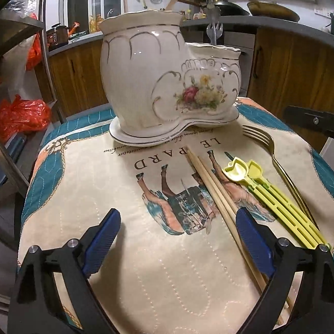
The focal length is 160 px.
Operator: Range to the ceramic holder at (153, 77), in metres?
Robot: 0.118 metres
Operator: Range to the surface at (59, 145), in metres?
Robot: 0.194 metres
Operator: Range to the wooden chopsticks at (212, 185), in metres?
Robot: 0.141 metres
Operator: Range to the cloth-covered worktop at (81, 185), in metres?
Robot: 0.150 metres
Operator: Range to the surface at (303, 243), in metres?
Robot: 0.086 metres
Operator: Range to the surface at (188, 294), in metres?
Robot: 0.079 metres
